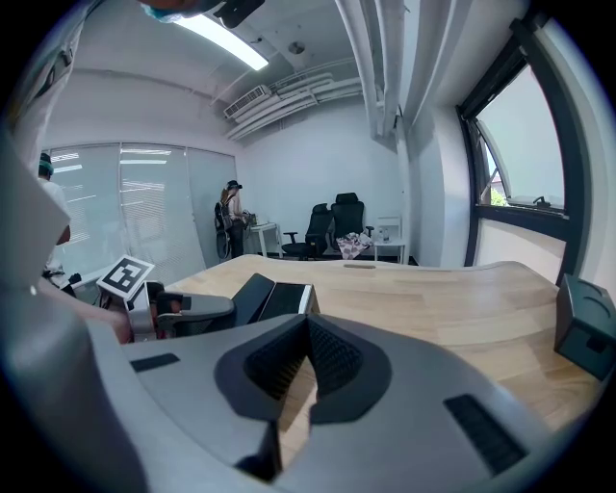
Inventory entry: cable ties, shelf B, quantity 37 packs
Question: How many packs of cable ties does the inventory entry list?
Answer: The entry lists 37 packs of cable ties.

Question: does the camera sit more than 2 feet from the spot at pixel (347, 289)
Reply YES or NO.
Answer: NO

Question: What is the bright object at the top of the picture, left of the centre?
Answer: It is a long ceiling light.

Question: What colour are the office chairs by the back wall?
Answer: The office chairs are black.

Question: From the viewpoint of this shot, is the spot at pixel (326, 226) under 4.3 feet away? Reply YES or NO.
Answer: NO

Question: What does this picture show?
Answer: A fisheye view over a gripper's jaws shows a wooden table in a white room, with office chairs, a person in a dark hat near the back wall and an open window on the right.

